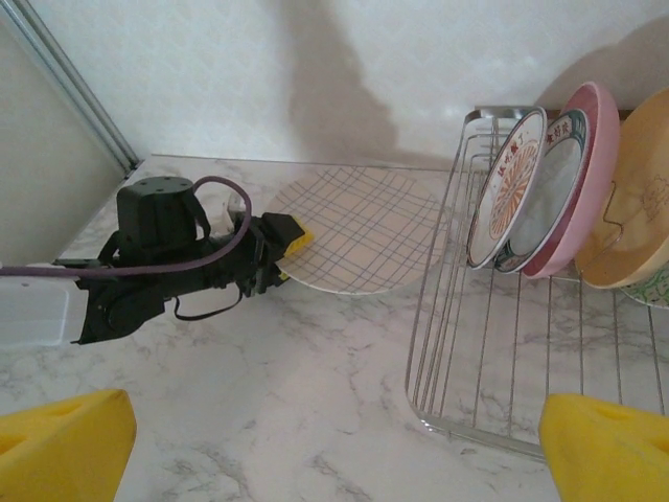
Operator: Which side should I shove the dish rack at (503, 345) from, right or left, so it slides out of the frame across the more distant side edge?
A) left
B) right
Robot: B
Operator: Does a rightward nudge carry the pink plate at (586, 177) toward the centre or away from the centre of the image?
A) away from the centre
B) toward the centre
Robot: A
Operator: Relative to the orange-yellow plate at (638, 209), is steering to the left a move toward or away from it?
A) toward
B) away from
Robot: B
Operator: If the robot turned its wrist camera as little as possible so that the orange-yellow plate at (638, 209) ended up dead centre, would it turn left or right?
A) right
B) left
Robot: A
